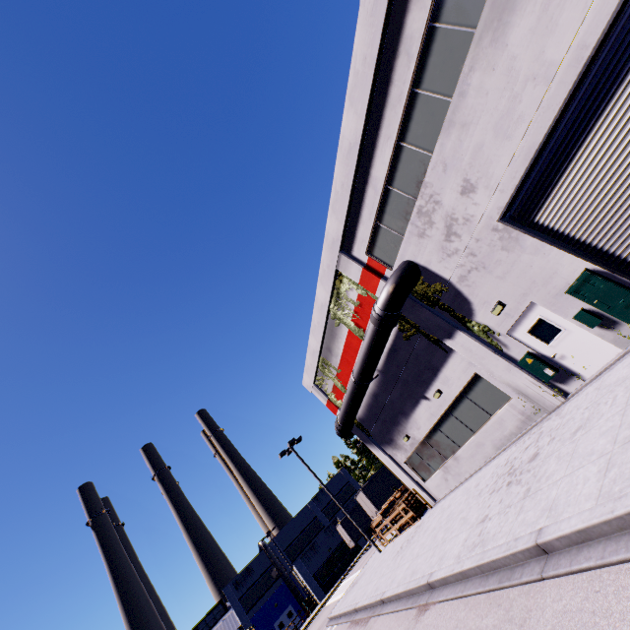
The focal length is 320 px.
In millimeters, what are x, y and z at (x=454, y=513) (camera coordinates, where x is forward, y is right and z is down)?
(11688, 5168, 7359)

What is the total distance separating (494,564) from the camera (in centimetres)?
626

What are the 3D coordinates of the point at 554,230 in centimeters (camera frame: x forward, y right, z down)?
(880, 669, -235)

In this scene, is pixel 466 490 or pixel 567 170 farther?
pixel 466 490

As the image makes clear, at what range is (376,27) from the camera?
9.39 m

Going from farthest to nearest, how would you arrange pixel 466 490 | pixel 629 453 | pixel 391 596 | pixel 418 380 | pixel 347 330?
pixel 347 330
pixel 418 380
pixel 466 490
pixel 391 596
pixel 629 453

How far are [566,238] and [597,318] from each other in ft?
7.60

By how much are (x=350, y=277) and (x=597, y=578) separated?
12.1 metres

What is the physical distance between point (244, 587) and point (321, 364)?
4361 cm

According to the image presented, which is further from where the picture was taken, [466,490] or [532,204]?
[466,490]

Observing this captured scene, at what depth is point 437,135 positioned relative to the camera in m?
9.79

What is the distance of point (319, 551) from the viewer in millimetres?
41719

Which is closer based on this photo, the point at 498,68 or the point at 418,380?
the point at 498,68

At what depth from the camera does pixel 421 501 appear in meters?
19.4

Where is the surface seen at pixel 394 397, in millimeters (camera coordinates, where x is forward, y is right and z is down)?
(16609, 4178, 4334)

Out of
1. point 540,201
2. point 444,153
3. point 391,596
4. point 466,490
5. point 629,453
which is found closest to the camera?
point 629,453

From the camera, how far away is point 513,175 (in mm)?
8703

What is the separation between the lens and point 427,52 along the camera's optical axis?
9.05 meters

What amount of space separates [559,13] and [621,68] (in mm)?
1791

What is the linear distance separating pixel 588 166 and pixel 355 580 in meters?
28.3

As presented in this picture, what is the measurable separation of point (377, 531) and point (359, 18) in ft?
90.0

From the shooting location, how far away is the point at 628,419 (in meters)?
5.51

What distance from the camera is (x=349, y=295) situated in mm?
15758
